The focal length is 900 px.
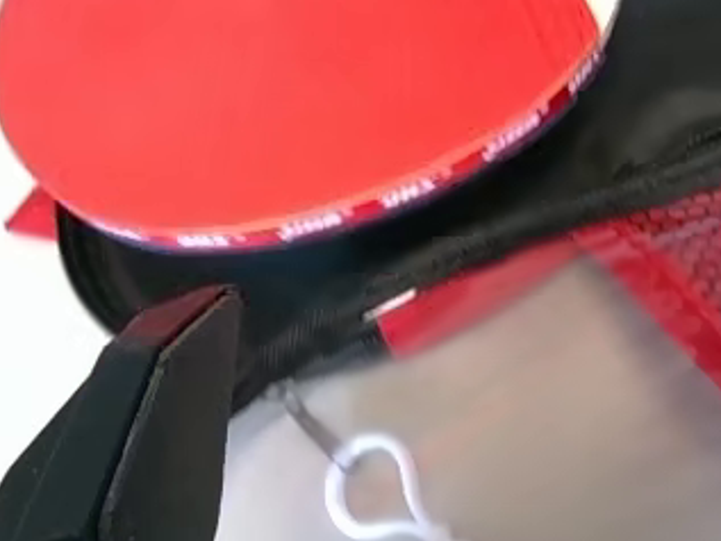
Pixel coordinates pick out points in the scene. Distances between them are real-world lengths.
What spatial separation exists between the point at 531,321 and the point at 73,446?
0.161 m

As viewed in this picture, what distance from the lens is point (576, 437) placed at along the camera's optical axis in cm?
21.5

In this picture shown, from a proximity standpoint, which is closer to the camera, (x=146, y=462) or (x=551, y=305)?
(x=146, y=462)

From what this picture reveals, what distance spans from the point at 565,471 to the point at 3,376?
0.180 metres

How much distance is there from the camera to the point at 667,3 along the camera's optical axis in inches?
10.03

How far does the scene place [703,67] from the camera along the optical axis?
0.790ft

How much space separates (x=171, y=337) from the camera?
0.106 m

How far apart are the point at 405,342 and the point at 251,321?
4.9 centimetres

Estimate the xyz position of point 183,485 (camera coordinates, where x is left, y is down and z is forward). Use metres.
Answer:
(0.019, 0.024, 0.100)

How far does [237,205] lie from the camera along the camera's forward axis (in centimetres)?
24.3

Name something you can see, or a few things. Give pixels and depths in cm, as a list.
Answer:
- small white clip [383, 496]: 22.7 cm

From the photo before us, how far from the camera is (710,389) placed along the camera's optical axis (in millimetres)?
207

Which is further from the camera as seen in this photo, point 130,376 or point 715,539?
point 715,539

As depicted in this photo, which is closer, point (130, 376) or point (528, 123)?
point (130, 376)

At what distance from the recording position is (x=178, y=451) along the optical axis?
0.100 meters

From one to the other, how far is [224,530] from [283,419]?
0.033m

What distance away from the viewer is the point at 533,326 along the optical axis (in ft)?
0.760

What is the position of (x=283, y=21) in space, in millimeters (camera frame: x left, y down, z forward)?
(22, -73, 267)
